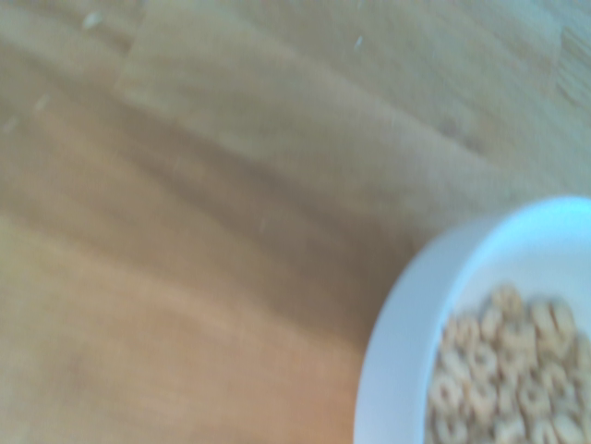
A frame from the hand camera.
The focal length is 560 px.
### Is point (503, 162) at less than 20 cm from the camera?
Nope.

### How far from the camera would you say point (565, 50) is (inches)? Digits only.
11.1

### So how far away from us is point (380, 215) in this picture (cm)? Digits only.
21.5

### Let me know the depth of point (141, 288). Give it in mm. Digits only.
171

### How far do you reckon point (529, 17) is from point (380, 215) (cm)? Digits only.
13.8

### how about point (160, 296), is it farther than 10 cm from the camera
Yep.

